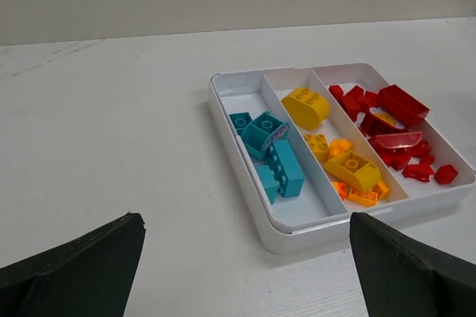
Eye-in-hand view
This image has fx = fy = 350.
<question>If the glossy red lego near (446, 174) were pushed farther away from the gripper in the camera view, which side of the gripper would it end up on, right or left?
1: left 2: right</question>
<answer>2</answer>
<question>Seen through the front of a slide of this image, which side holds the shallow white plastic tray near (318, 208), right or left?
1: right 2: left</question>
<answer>1</answer>
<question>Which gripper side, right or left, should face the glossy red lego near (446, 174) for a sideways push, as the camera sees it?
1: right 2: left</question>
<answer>1</answer>
